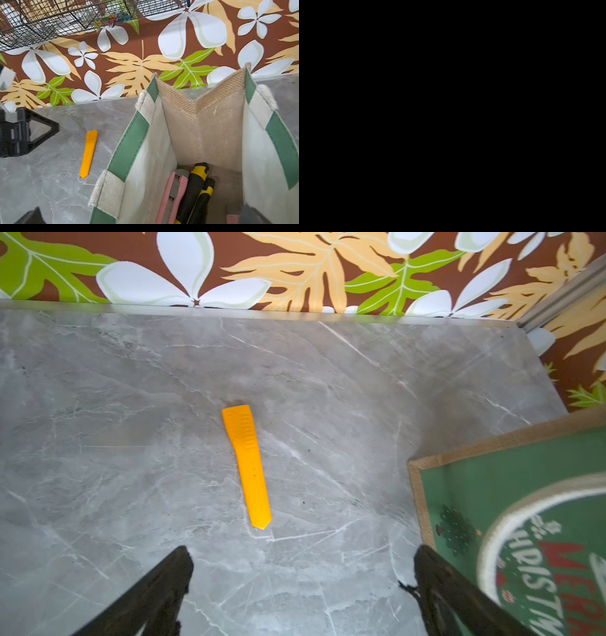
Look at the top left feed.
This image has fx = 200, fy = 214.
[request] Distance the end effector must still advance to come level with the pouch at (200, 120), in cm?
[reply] 18.6 cm
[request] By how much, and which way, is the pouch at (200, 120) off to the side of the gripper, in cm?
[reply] right by 9.0 cm
